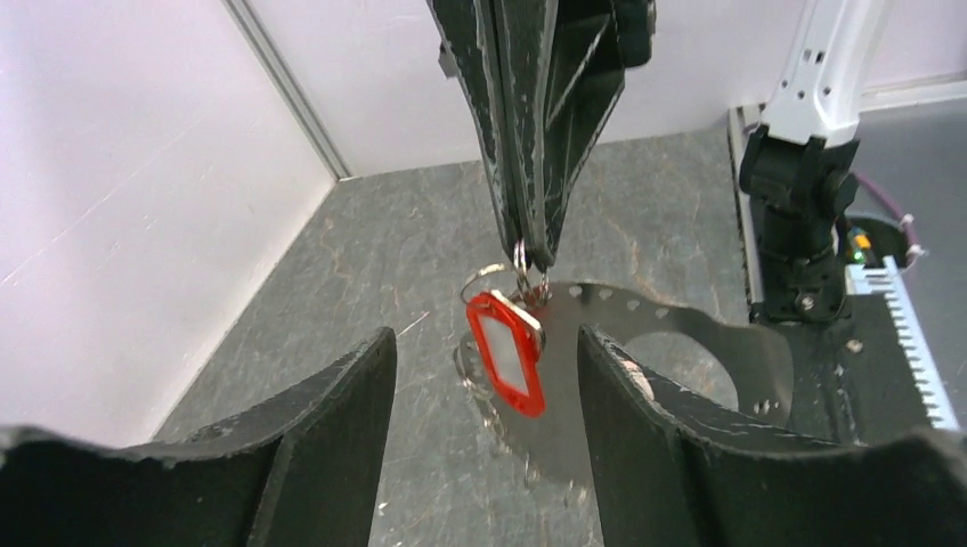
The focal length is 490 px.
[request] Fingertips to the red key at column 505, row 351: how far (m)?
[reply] The fingertips are 0.009 m from the red key at column 505, row 351.
